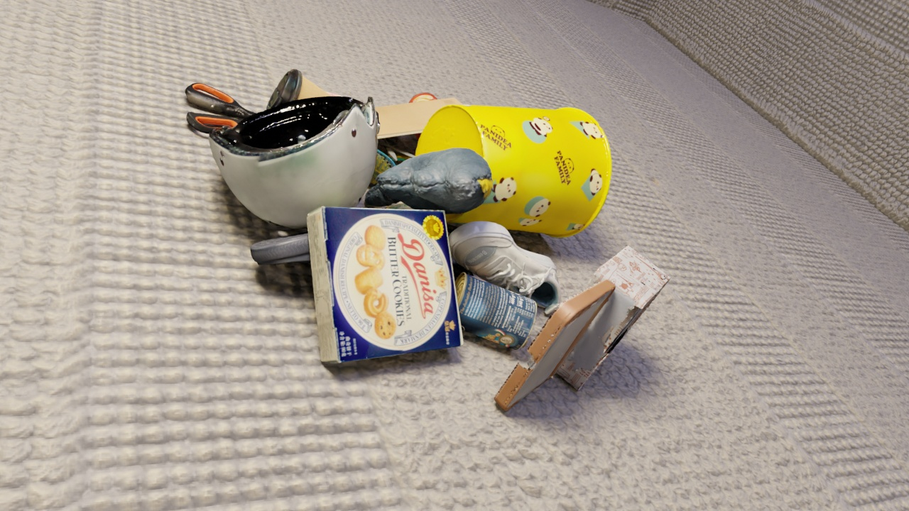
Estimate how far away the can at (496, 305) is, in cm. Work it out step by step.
Edges: (455, 285), (535, 317)
True span parallel to the image plane ≈ 11.8 cm
Span in the image = √((535 − 455)² + (317 − 285)²) = 86 px
Focal length ≈ 650 px
Distance = focal length × true span / span in the image = 650 × 11.8 / 86 = 89.2 cm
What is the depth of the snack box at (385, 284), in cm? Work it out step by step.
Edges: (312, 284), (454, 284)
True span parallel to the image plane ≈ 17.4 cm
Span in the image = 454 − 312 = 142 px
Distance = focal length × true span / span in the image = 650 × 17.4 / 142 = 79.6 cm
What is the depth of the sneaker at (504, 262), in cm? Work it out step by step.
Edges: (450, 234), (560, 296)
True span parallel to the image plane ≈ 18.4 cm
Span in the image = √((560 − 450)² + (296 − 234)²) = 126 px
Distance = focal length × true span / span in the image = 650 × 18.4 / 126 = 94.9 cm
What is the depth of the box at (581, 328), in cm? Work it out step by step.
Edges: (638, 254), (504, 411)
True span parallel to the image plane ≈ 27.2 cm
Span in the image = √((638 − 504)² + (411 − 254)²) = 206 px
Distance = focal length × true span / span in the image = 650 × 27.2 / 206 = 85.8 cm
